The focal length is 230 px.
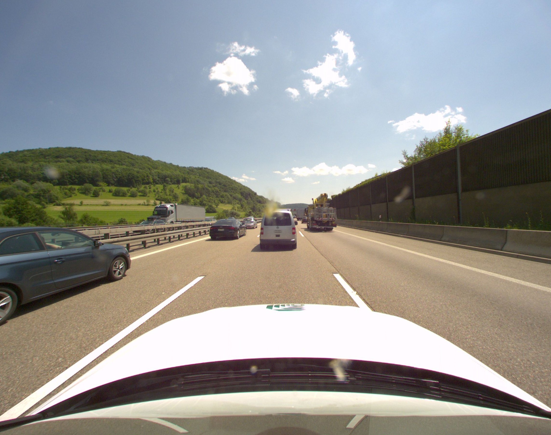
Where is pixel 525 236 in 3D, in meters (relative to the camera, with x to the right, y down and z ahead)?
(8.80, 0.66, 8.04)

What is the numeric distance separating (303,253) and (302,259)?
145cm

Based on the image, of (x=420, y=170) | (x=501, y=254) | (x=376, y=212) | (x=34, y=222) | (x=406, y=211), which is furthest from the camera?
(x=34, y=222)

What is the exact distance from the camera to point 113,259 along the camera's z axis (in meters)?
5.78

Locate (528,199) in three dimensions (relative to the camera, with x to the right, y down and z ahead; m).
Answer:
(10.90, -0.78, 9.83)

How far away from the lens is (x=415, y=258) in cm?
809

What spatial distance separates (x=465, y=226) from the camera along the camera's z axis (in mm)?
11399

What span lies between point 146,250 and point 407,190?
769 inches

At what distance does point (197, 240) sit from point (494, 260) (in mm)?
14940

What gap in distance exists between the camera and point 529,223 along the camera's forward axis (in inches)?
326

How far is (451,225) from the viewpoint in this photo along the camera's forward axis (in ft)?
42.3

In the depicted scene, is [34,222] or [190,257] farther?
[34,222]

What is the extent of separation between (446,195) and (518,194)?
180 inches

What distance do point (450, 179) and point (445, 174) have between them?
676mm

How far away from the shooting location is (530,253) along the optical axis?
773cm

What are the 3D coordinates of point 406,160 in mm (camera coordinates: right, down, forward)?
(11965, -5140, 21169)

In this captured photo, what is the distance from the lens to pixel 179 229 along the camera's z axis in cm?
1657

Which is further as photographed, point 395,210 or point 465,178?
point 395,210

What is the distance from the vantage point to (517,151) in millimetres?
10163

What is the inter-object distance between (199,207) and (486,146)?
4682 centimetres

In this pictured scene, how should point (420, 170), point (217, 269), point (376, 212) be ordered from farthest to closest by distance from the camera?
point (376, 212), point (420, 170), point (217, 269)

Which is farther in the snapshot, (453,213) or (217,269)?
(453,213)

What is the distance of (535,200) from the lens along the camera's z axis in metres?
9.56
